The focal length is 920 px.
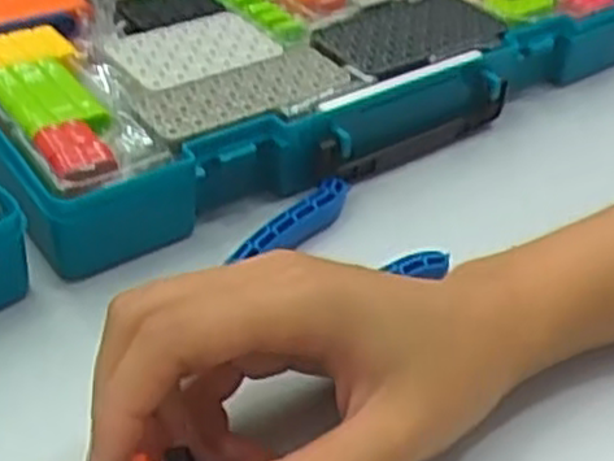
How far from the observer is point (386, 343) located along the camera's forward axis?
0.276 metres

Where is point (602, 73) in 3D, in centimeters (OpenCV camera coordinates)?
(17.1, -9.1, 53.1)

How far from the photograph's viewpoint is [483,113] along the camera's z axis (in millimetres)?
467

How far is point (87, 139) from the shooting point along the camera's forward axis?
38.2 cm

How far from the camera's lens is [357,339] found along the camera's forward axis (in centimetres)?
27.0

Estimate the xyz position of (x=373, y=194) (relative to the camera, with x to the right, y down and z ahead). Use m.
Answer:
(0.031, -0.017, 0.432)

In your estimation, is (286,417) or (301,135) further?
(301,135)

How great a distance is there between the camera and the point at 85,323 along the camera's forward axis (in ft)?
1.175

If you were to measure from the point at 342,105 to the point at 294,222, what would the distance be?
0.199ft

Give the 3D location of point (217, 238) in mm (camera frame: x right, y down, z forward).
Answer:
(-38, 3, 396)

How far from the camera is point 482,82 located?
45.8 cm

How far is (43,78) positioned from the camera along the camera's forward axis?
0.403 metres

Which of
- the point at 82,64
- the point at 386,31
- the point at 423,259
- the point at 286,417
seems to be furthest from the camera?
the point at 386,31

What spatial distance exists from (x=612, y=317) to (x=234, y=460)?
14.7cm

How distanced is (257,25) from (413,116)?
9.5 cm

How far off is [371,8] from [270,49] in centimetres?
8.2

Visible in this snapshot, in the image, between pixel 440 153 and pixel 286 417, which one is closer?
pixel 286 417

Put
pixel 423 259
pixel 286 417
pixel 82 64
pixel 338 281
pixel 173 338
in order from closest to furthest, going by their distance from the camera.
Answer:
1. pixel 173 338
2. pixel 338 281
3. pixel 286 417
4. pixel 423 259
5. pixel 82 64

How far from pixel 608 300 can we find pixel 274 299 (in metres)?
0.138

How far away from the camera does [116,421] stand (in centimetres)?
25.1

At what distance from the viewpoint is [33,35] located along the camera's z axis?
43.0 cm

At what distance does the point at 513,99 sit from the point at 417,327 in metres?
0.242

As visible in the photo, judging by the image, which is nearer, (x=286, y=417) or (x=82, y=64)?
(x=286, y=417)
